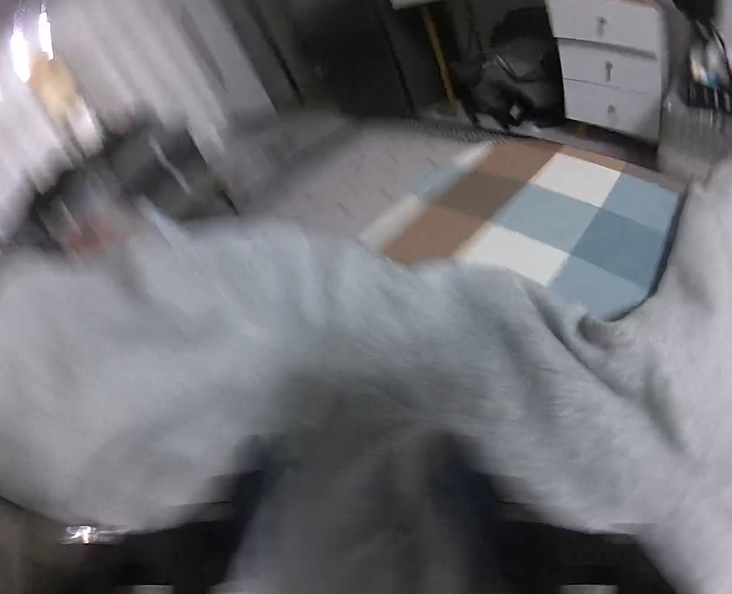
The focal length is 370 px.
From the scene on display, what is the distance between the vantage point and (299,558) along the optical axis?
0.355ft

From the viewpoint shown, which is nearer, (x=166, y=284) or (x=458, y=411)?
(x=458, y=411)

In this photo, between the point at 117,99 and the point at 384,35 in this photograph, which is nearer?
the point at 384,35

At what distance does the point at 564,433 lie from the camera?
105mm

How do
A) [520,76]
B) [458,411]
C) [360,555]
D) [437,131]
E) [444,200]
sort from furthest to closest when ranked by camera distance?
1. [437,131]
2. [520,76]
3. [444,200]
4. [458,411]
5. [360,555]

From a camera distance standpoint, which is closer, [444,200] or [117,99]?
[444,200]

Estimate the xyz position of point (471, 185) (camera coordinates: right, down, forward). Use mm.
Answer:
(74, -81, 244)

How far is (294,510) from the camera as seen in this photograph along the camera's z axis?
0.123 metres

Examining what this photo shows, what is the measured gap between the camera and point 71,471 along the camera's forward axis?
137mm

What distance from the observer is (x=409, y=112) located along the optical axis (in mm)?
1452

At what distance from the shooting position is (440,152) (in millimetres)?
1214

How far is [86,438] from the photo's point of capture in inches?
5.87

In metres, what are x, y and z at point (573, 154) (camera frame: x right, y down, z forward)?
(0.161, -0.118, 0.240)

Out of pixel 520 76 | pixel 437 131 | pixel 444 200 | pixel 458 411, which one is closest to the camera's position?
pixel 458 411

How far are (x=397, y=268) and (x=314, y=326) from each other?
0.054 m

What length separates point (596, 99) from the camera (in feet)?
2.746

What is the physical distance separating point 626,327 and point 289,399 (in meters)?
0.143

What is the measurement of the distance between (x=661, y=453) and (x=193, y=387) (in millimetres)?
209

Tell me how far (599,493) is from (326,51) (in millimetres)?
1833

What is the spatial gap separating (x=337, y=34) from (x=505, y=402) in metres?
1.697

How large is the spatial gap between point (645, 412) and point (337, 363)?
131 mm

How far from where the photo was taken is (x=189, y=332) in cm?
18.3

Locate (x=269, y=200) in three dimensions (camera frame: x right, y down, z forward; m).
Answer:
(-0.377, -0.388, 1.383)
